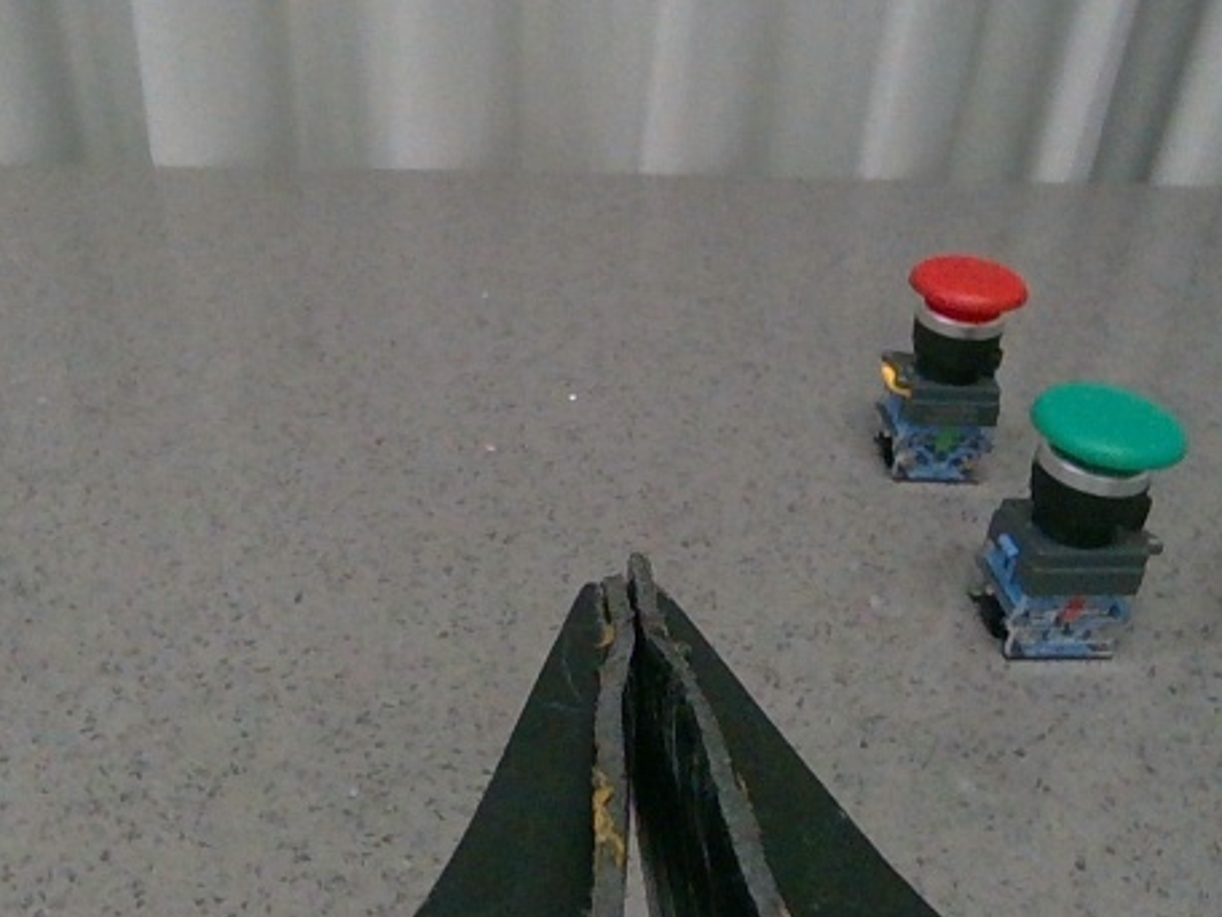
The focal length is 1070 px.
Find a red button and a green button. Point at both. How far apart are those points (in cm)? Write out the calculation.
Red button: pixel (968, 288), depth ≈ 35.3 cm
Green button: pixel (1100, 427), depth ≈ 27.9 cm
Offset in the image plane ≈ 4.3 cm
Depth offset = 35.3 − 27.9 = 7.4 cm
Total distance = √(offset in the image plane² + depth offset²) = √(4.3² + 7.4²) = 8.6 cm
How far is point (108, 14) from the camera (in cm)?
66.3
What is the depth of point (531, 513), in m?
0.368
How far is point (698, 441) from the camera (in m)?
0.409
